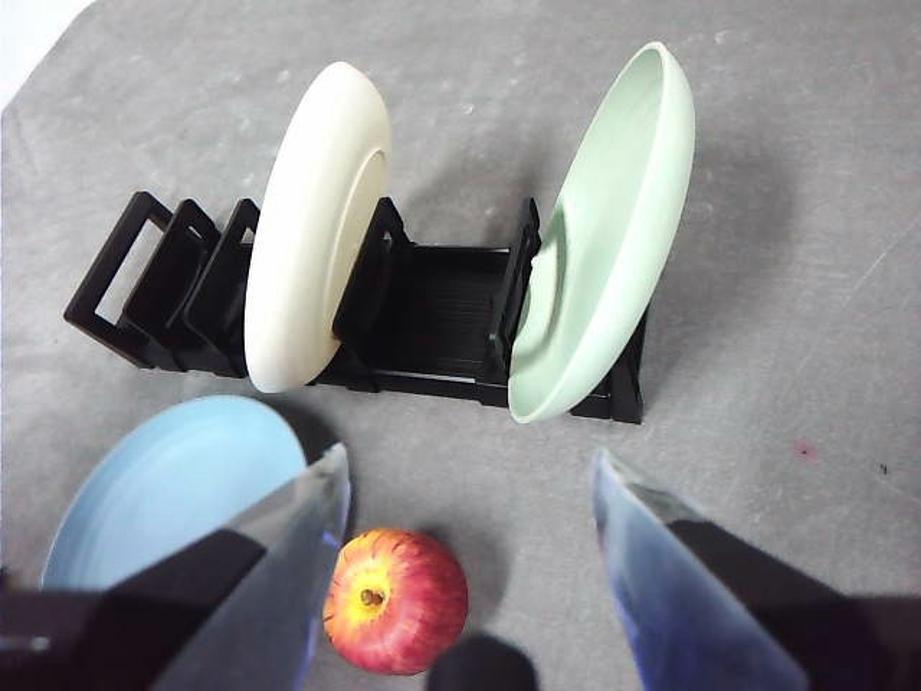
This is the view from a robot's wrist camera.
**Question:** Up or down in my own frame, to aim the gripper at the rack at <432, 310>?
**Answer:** down

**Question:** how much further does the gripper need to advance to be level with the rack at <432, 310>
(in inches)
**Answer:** 12.8

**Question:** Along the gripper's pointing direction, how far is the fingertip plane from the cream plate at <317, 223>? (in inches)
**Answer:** 7.7

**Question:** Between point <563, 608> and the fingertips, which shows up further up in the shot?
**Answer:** The fingertips

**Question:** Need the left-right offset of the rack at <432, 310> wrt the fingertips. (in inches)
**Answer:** left: 1.1

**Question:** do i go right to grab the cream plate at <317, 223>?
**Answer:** No

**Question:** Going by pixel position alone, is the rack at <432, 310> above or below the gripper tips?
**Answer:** Above

